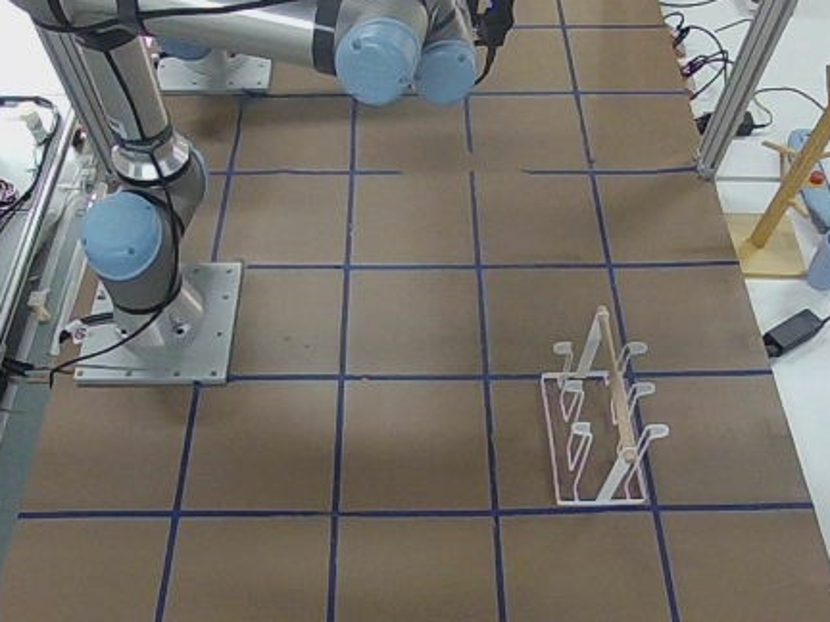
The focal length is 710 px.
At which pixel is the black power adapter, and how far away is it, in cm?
(796, 329), 129.1 cm
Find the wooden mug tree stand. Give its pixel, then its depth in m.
(769, 242), 1.400 m
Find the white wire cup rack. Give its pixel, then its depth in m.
(598, 440), 1.111 m
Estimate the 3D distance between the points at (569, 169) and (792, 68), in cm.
74.1
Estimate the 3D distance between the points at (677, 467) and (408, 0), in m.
0.753
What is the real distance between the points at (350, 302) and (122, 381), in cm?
40.7
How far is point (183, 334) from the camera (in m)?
1.185
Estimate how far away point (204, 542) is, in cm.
104.2
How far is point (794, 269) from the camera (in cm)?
137.5
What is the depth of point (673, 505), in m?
1.062
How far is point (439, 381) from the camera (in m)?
1.179
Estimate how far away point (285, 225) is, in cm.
134.6
